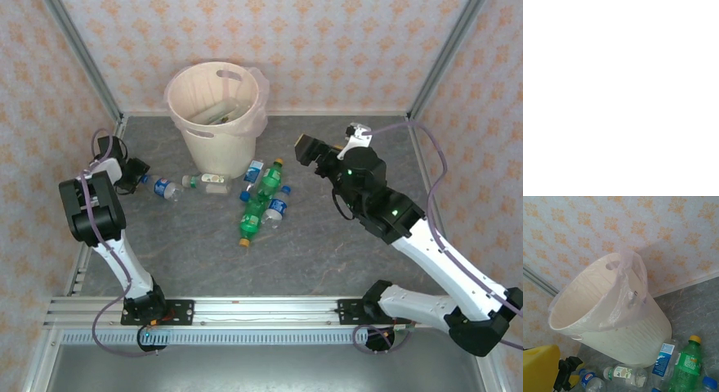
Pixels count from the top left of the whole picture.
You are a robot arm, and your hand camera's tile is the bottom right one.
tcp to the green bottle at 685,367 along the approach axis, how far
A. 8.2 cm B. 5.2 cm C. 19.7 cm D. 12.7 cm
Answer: C. 19.7 cm
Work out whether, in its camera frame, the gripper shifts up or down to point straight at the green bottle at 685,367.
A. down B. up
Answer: A. down
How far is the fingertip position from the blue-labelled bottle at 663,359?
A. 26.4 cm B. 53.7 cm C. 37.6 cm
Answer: C. 37.6 cm
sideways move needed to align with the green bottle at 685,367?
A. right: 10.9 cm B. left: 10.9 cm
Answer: A. right: 10.9 cm
